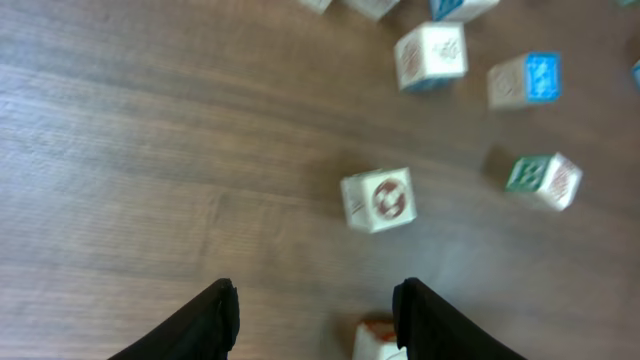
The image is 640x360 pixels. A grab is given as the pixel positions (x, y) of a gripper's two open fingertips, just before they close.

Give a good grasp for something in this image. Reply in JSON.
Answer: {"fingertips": [[330, 247], [407, 154]]}

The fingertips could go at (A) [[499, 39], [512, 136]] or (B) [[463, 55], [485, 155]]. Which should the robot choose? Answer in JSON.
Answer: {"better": "A", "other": "misses"}

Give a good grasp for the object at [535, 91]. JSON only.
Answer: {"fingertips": [[506, 42], [515, 133]]}

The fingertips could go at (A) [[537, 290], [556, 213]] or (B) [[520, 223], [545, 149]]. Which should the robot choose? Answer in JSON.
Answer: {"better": "B", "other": "misses"}

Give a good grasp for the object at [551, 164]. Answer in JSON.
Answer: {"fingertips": [[513, 141], [542, 224]]}

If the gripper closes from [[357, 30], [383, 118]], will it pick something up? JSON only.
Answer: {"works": false, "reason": "misses"}

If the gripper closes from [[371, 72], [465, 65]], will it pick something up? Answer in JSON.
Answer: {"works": true}

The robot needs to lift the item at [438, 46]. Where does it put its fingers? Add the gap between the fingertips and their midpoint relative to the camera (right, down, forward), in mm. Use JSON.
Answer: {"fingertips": [[411, 15], [431, 111]], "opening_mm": 63, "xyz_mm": [67, -77, 213]}

